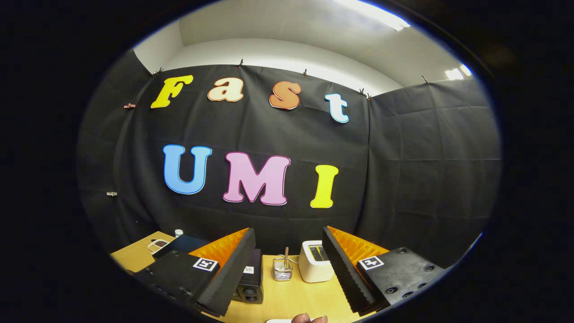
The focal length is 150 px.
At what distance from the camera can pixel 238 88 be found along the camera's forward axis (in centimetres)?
79.1

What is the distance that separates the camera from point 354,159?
0.995 meters

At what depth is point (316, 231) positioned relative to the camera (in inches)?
33.89

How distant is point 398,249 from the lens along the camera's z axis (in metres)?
0.064

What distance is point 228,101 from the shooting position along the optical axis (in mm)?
771

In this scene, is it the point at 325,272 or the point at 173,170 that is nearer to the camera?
the point at 325,272

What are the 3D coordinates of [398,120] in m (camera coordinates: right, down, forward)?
(0.822, -0.414, 0.840)

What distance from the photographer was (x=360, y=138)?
3.410 ft

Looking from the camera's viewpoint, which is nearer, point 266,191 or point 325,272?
point 325,272

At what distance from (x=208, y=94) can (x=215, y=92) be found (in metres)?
0.051

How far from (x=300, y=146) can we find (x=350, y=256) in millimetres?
833

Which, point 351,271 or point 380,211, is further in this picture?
point 380,211

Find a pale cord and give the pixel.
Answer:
[293, 259]

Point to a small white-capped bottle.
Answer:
(179, 233)

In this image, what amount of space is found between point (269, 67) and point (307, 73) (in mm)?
335

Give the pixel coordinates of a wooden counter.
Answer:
(291, 301)

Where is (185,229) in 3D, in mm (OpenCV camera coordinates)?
(-643, 434, 647)

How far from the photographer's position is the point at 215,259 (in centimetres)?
7.2

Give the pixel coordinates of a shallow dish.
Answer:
(158, 246)

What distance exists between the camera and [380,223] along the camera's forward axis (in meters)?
0.818

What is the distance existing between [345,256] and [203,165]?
83.1cm
